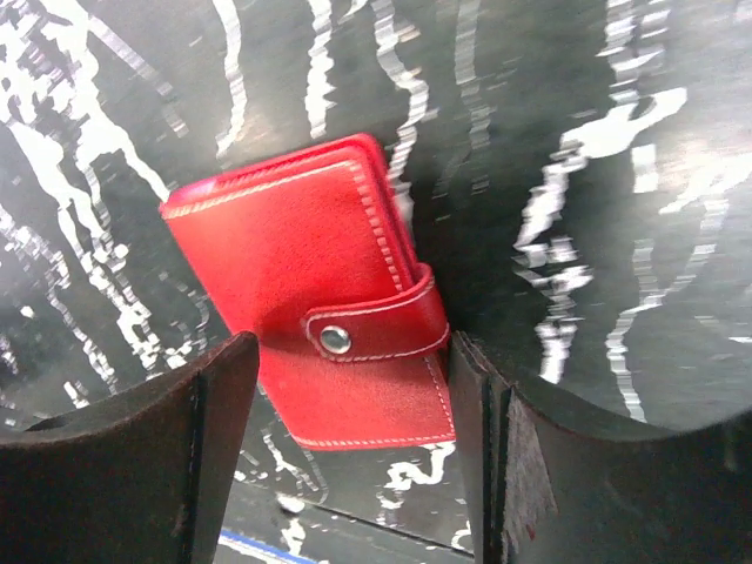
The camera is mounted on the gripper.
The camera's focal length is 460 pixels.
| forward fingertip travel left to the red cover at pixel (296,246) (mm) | 10 |
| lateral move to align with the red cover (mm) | 14 left |
